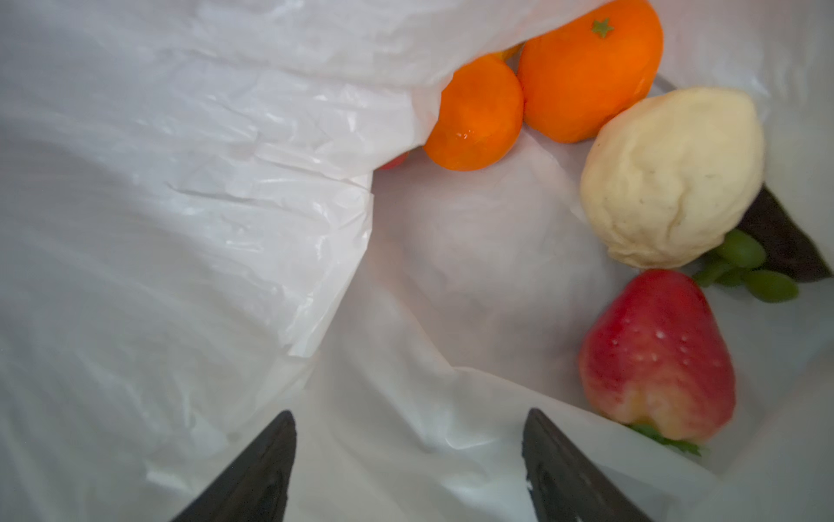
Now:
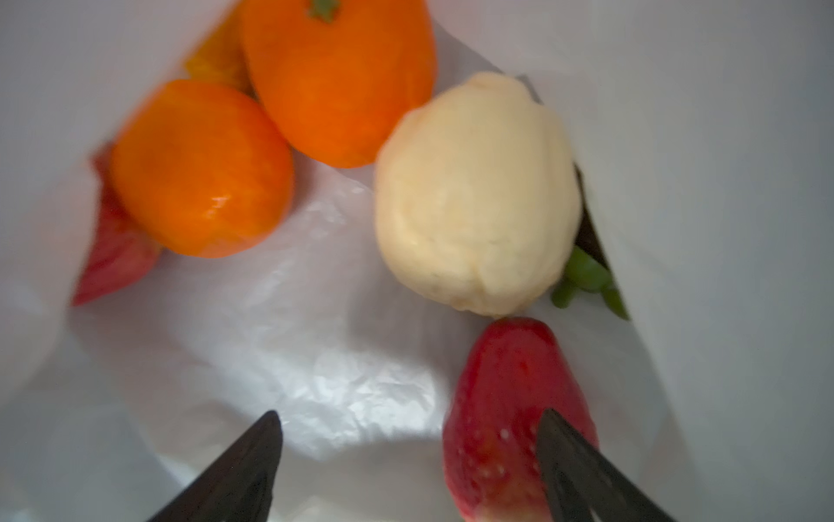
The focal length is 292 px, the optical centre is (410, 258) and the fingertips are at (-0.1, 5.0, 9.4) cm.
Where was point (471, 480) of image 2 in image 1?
[624, 361]
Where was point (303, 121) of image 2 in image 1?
[565, 89]
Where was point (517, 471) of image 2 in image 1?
[669, 361]
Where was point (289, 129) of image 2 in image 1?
[548, 95]
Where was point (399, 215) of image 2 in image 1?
[626, 155]
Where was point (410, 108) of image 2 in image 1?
[639, 101]
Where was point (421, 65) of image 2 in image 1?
[650, 77]
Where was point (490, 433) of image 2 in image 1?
[647, 332]
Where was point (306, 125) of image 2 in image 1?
[565, 93]
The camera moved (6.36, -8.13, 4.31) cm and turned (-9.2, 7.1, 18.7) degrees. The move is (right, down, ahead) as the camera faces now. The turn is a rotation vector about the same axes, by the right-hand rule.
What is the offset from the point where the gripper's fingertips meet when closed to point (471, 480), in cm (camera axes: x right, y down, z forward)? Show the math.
Same point in image 1: (624, 361)
Lens distortion: small
With the camera's turn undone = (624, 361) rotated by (9.2, -7.1, -18.7) degrees = (581, 246)
Parallax in y = 246 - 480 = -234 px
Pixels from centre = 246 - 258 = -12 px
Depth = (focal length × move down - pixels from centre × move ahead) / parallax = (292 × (-8.13) - (-12) × 4.31) / (-234) = (-2373.96 - (-51.72)) / (-234) = -2322.24 / (-234) = 9.9 cm
Right of the camera ≈ 2.1 cm
Down from the camera ≈ 7.1 cm
Offset = (right, down, depth) - fingertips = (2.1, 7.1, 9.9) - (-0.1, 5.0, 9.4) = (2.2, 2.1, 0.5) cm
Between the fingers? no
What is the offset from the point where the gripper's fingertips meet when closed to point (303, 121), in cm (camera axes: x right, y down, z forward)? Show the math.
Same point in image 1: (565, 89)
Lens distortion: small
With the camera's turn undone = (565, 89) rotated by (9.2, -7.1, -18.7) degrees = (465, -10)
Parallax in x = 465 - 303 = 162 px
Pixels from centre = 465 - 410 = 55 px
Depth = (focal length × move right - pixels from centre × move ahead) / parallax = (292 × 6.36 - 55 × 4.31) / 162 = (1857.12 - 237.05) / 162 = 1620.07 / 162 = 10.0 cm
Right of the camera ≈ -3.7 cm
Down from the camera ≈ -4.4 cm
Offset = (right, down, depth) - fingertips = (-3.7, -4.4, 10.0) - (-0.1, 5.0, 9.4) = (-3.6, -9.4, 0.6) cm
Between the fingers? no
